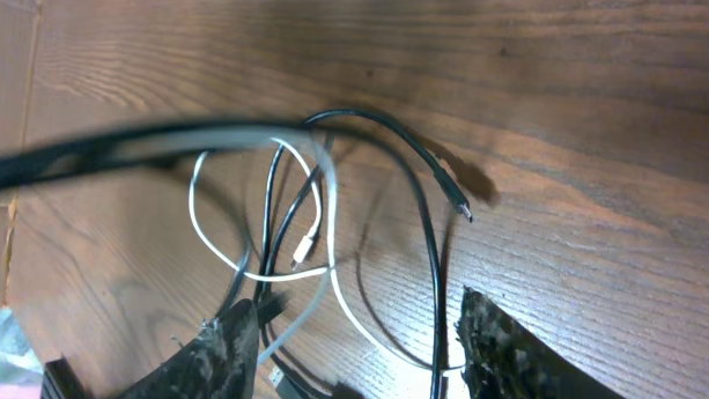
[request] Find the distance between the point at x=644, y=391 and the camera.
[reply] Somewhere near 149 mm.
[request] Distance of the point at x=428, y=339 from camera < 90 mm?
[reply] no
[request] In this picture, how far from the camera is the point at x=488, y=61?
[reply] It's roughly 192 mm from the lens.
